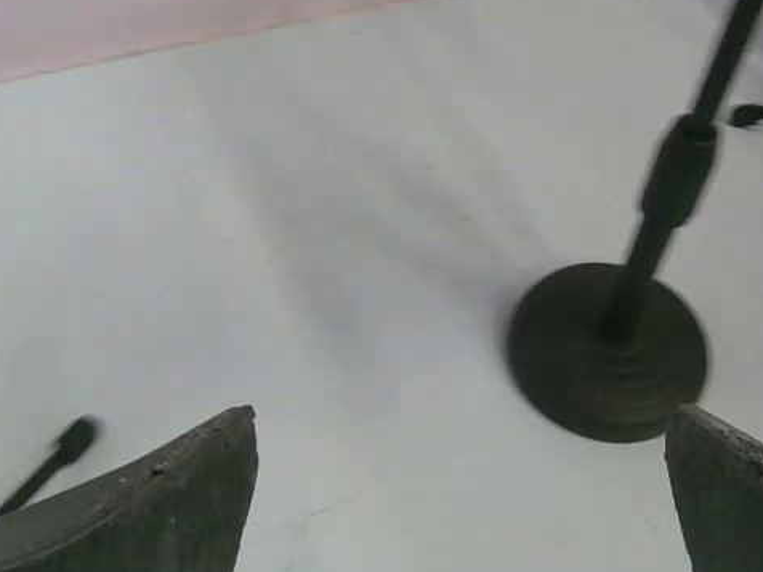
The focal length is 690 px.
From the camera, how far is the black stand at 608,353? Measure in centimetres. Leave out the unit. 35.8
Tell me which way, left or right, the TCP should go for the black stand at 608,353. right
